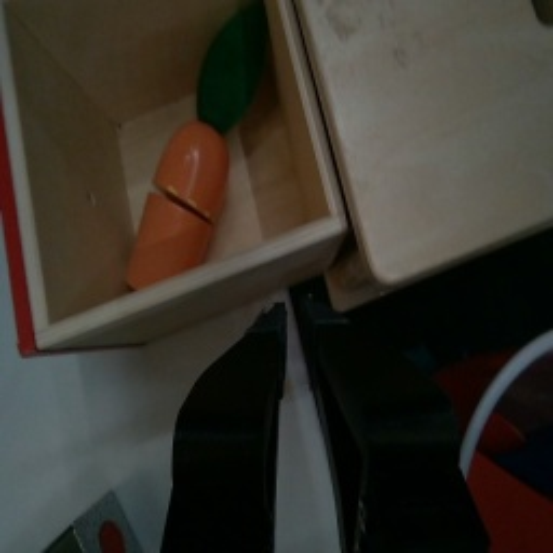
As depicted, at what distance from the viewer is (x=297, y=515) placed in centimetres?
19.9

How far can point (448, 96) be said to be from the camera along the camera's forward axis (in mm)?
112

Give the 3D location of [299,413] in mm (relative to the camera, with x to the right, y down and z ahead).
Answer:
(13, 63, 206)

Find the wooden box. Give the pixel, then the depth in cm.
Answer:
(430, 119), 11.1 cm

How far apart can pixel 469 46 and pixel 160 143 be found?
17.1 cm

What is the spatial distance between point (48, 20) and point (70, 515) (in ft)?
0.66

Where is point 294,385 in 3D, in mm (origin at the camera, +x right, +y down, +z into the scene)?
(10, 51, 208)

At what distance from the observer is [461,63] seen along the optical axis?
11.3 cm

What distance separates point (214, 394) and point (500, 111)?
0.11m

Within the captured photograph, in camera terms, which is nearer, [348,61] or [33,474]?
[348,61]

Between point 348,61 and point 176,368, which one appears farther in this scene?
point 176,368

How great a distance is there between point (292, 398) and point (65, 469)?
14.3 cm

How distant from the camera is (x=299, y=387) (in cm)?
20.8

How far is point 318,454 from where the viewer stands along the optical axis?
0.664ft

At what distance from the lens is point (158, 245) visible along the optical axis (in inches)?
6.62

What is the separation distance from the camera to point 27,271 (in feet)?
0.40

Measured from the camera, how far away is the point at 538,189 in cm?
10.8
